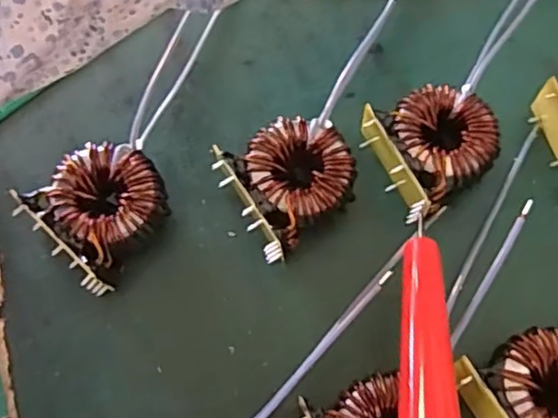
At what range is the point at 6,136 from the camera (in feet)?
1.438

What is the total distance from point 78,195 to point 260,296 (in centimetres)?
12.7

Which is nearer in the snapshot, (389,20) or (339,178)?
(339,178)

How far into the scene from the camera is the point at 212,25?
0.465 meters

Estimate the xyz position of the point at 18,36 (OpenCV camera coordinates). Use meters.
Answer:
(-0.122, -0.081, 0.302)

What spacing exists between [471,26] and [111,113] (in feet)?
0.890

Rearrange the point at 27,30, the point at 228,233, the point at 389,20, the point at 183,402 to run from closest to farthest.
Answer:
the point at 27,30, the point at 183,402, the point at 228,233, the point at 389,20

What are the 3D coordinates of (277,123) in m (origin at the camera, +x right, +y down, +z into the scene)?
(-0.001, -0.054, 0.403)

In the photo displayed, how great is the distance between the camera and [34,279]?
1.319ft

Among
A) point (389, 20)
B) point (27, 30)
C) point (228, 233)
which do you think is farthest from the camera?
point (389, 20)

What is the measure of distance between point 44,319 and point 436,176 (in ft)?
0.837

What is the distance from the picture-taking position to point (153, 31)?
45.5 cm

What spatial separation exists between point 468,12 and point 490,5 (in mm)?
18

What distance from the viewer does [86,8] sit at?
1.059ft

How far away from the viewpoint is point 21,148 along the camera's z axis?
1.427 ft

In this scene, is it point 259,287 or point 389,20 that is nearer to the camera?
point 259,287

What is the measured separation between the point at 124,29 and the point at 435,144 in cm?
19.7

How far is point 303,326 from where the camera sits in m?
0.393

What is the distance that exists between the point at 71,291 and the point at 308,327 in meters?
0.148

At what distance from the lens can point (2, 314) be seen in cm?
39.3

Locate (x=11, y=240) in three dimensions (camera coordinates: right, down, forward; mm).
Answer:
(-170, 20, 409)

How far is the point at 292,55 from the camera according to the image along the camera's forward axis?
465 millimetres
